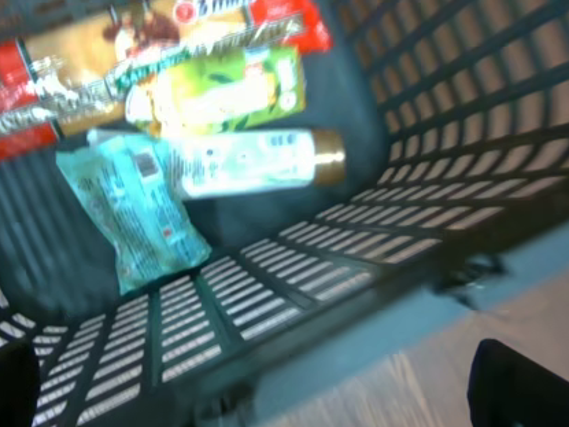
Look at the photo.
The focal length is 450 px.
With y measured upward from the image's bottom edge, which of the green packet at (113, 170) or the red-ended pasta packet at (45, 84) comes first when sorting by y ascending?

the green packet

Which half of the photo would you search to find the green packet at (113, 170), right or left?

left

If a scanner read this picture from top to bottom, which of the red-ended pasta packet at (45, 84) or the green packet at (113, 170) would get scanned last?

the green packet

